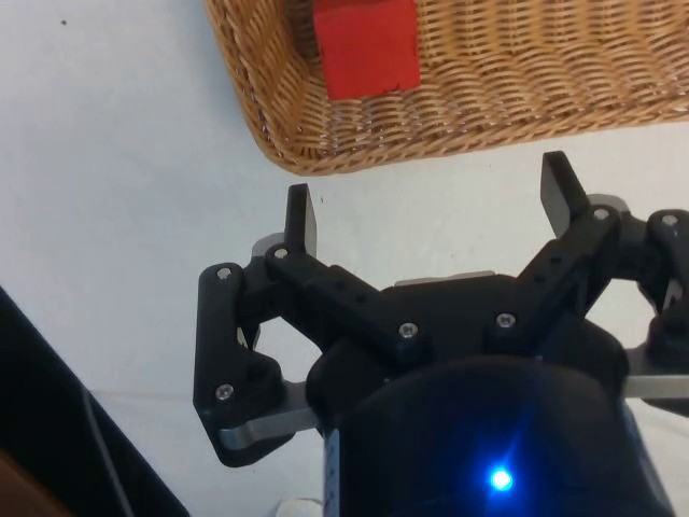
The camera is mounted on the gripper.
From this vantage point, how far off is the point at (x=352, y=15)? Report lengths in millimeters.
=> It's about 319 mm away.
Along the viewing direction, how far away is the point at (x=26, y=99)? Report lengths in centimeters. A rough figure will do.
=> 42 cm, roughly.
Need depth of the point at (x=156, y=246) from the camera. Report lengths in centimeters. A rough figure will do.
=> I'd say 53 cm.
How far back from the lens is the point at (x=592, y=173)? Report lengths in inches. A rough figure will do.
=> It's 19 in away.
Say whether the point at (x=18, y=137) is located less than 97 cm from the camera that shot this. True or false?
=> true
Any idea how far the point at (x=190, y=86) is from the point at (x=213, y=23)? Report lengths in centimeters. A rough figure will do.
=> Best guess: 11 cm.
